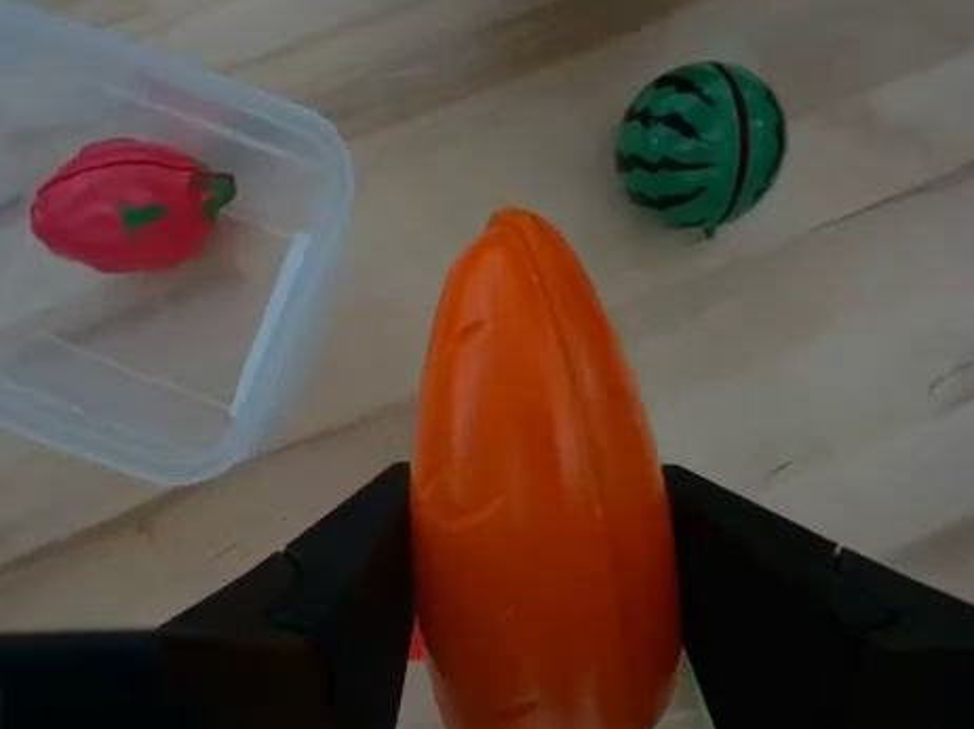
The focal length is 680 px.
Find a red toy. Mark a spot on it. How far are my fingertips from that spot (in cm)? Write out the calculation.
Where the fingertips would meet: pixel (540, 502), depth ≈ 11.0 cm
Red toy: pixel (127, 207), depth ≈ 24.8 cm
Forward = object depth - fingertip depth = 24.8 - 11.0 = 13.8 cm
Right of the fingertips ≈ -13.8 cm
Down from the fingertips ≈ -8.3 cm
Straight-line distance = √(forward² + right² + down²) = √(13.8² + (-13.8)² + (-8.3)²) = 21.2 cm
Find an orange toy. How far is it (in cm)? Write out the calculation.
Location: (540, 504)
Opposite edges: (411, 494), (660, 476)
Apparent size = √((660 - 411)² + (494 - 476)²) = 250 px
Real size ≈ 3.2 cm
Distance from the camera = focal length · real size / apparent size = 680 · 3.2 / 250 = 8.7 cm
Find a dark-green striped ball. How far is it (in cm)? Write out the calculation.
Location: (705, 123)
Opposite edges: (635, 101), (769, 184)
Apparent size = √((769 - 635)² + (184 - 101)²) = 158 px
Real size ≈ 5.9 cm
Distance from the camera = focal length · real size / apparent size = 680 · 5.9 / 158 = 25.4 cm
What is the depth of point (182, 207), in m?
0.256
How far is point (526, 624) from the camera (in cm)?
8.2
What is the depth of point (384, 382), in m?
0.287
